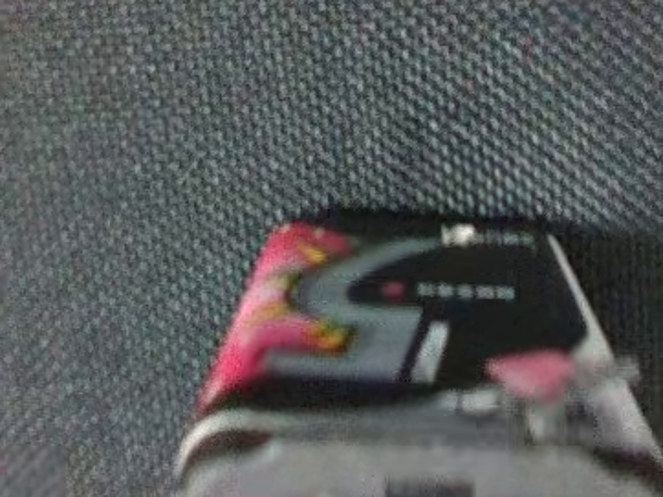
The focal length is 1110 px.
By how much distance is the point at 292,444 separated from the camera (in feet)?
0.292

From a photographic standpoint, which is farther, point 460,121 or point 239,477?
point 460,121

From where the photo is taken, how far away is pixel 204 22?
157 millimetres

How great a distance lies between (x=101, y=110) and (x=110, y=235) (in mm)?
18

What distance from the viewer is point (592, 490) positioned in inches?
3.43

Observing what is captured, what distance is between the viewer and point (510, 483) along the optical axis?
0.286 feet

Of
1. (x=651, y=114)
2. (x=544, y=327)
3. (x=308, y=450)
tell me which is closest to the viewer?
(x=308, y=450)

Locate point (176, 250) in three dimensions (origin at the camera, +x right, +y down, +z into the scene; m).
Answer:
(-0.023, 0.000, 0.166)

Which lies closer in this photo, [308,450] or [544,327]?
[308,450]

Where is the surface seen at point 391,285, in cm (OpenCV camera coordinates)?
(0.7, 0.4, 12.9)

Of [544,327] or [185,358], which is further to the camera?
[185,358]

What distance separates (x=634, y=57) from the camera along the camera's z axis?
0.155 m

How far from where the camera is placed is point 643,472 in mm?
88

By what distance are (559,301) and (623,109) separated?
0.044 m

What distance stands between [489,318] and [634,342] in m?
0.056

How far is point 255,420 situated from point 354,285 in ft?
0.126

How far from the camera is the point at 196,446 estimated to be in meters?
0.094

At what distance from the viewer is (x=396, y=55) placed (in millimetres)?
157

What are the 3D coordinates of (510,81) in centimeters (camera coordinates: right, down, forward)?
(2.5, -2.4, 15.7)

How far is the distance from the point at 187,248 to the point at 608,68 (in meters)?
0.066

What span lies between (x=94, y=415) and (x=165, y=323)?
0.063ft

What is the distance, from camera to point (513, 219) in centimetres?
16.3

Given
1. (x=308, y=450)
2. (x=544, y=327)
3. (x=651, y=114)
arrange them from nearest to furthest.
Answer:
(x=308, y=450) → (x=544, y=327) → (x=651, y=114)
